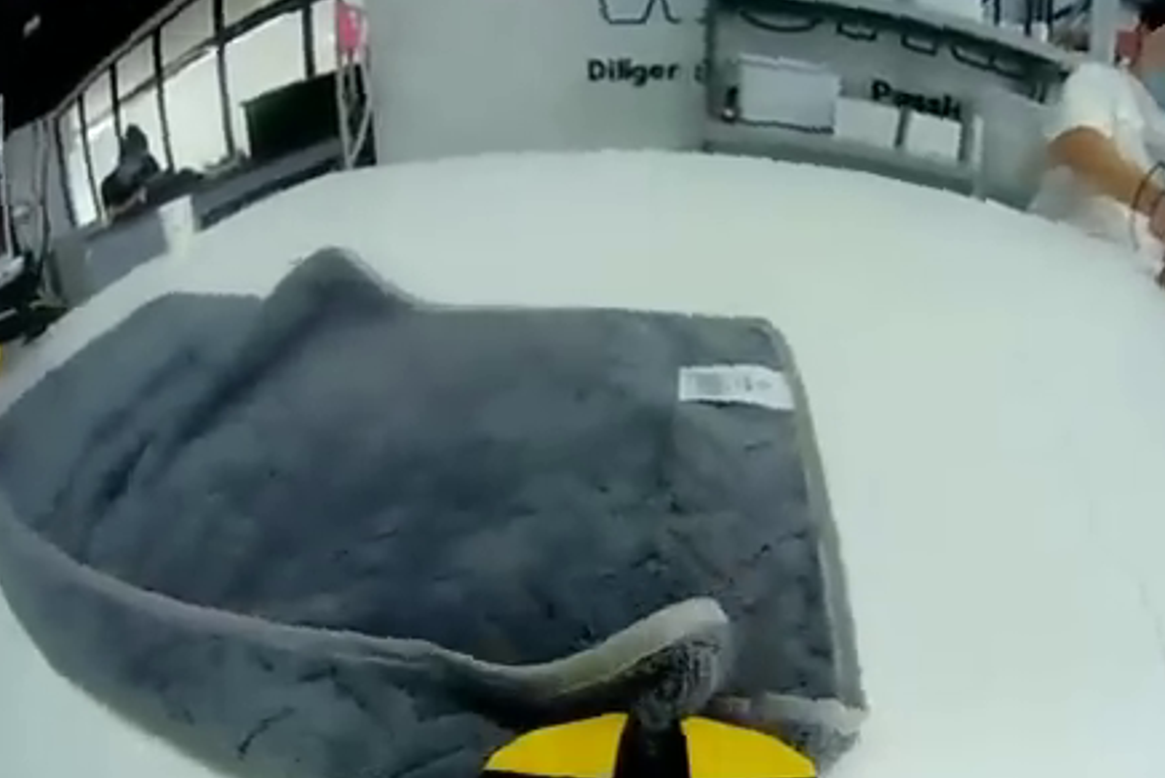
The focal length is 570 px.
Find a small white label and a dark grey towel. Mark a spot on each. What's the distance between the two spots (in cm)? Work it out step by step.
Small white label: at (717, 383), depth ≈ 25.8 cm
Dark grey towel: at (343, 530), depth ≈ 18.7 cm
Offset across the image ≈ 15.8 cm
Depth offset = 25.8 − 18.7 = 7.1 cm
Distance = √(offset across the image² + depth offset²) = √(15.8² + 7.1²) = 17.3 cm
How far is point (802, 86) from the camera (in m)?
1.721
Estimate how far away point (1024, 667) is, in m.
0.140
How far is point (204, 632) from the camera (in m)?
0.143
